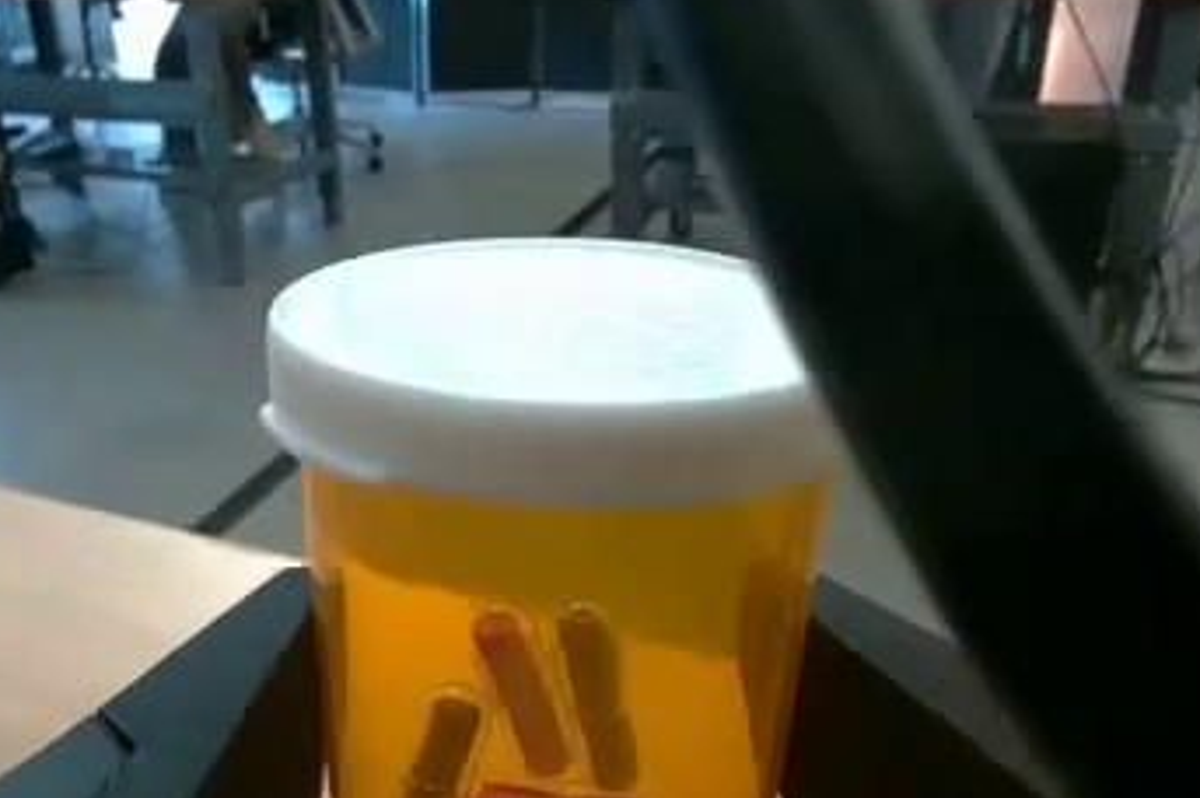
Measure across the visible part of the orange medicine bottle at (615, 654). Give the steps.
Real size ~ 3.6 cm
Endpoints: (327, 654), (802, 654)
Size in pixels = 802 - 327 = 475 px
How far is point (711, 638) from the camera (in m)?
0.078
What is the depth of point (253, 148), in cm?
340.4
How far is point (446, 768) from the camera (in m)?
0.081
